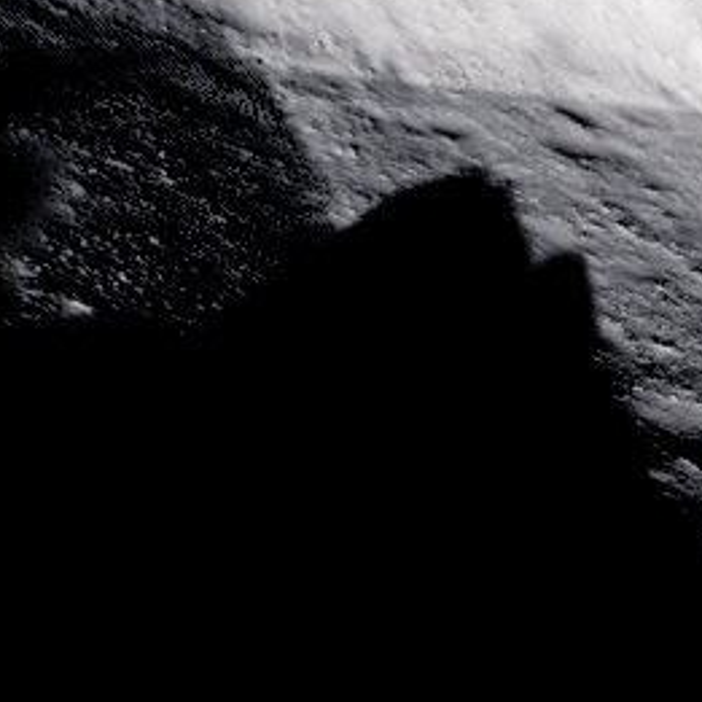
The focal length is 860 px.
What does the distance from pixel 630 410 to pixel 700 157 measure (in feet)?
16.4

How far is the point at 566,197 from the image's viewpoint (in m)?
7.90

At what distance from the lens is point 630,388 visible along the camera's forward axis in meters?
5.89

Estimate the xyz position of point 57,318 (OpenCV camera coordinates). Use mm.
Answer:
(-1514, -189, 4453)

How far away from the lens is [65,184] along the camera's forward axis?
535cm

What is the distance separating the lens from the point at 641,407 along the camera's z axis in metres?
5.76

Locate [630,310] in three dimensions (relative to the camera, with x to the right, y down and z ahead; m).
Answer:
(2.17, -0.34, 6.66)

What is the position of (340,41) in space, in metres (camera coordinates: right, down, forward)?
(-0.12, -3.43, 9.16)

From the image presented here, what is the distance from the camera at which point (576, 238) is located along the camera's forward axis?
7.35m

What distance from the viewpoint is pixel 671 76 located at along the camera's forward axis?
425 inches

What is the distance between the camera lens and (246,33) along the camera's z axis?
28.7 ft

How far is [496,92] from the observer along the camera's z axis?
951 cm

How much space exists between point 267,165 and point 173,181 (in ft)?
3.63

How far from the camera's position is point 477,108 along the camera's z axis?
356 inches
